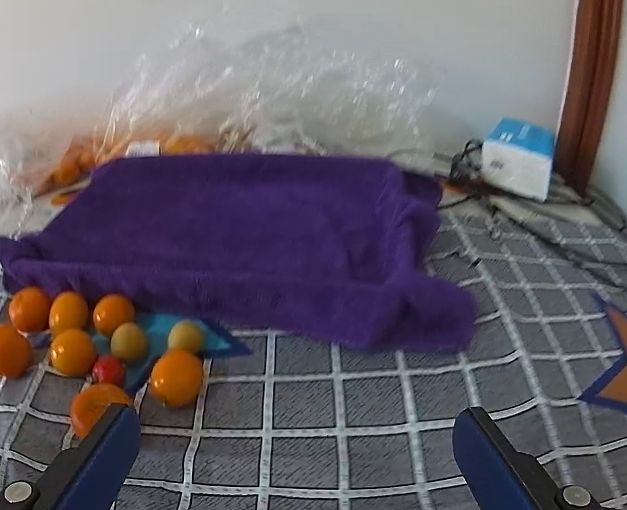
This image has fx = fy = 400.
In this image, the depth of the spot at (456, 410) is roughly 223 mm.
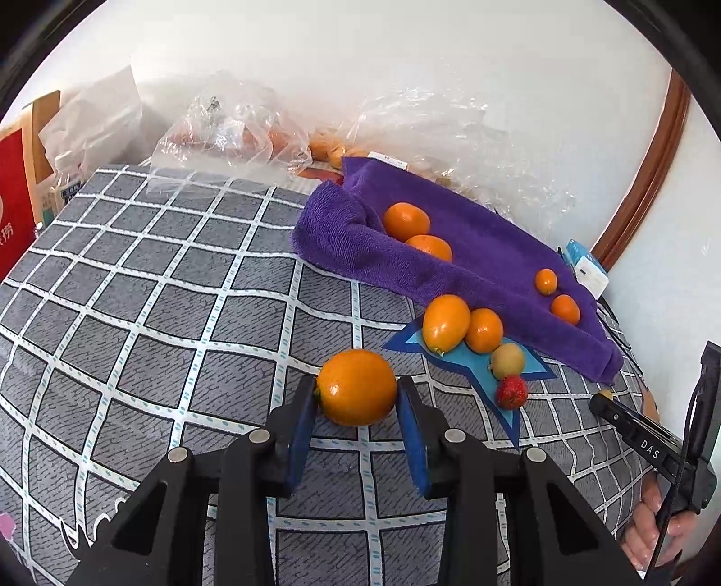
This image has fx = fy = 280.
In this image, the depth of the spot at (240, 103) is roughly 249 mm.
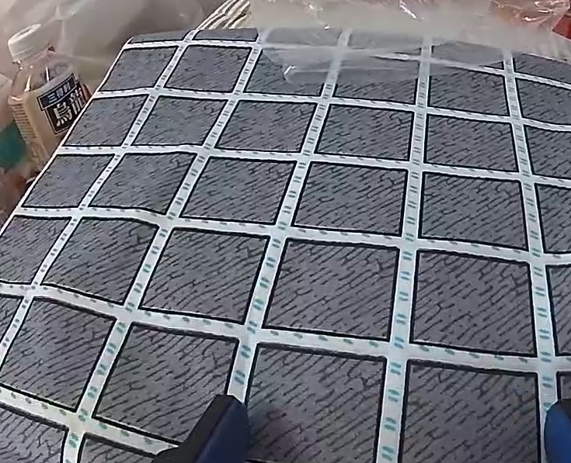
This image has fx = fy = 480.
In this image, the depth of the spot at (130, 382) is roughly 124 mm.
